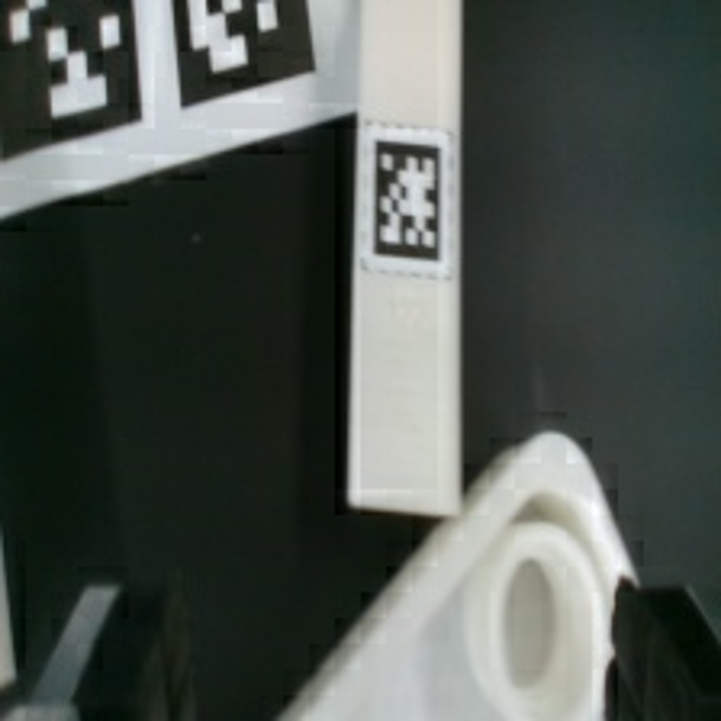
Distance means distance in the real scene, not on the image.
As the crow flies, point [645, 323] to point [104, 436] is 18.6 cm.
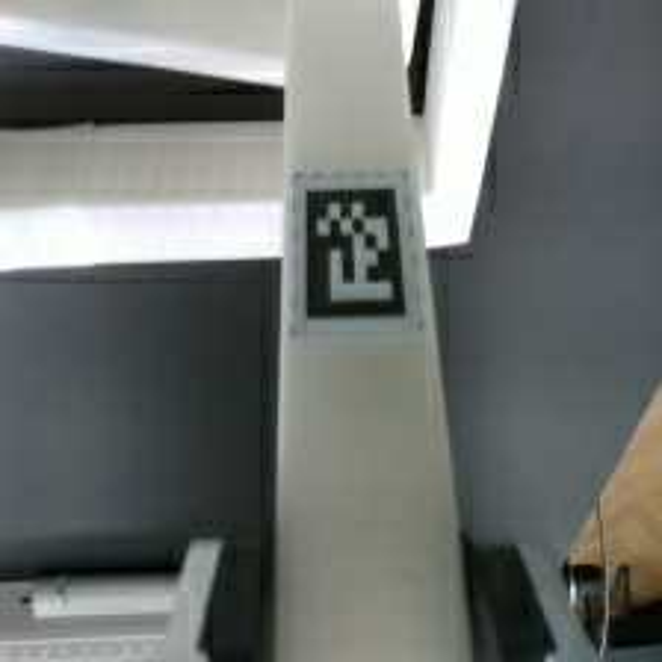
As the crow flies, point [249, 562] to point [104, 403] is 27.9 cm.
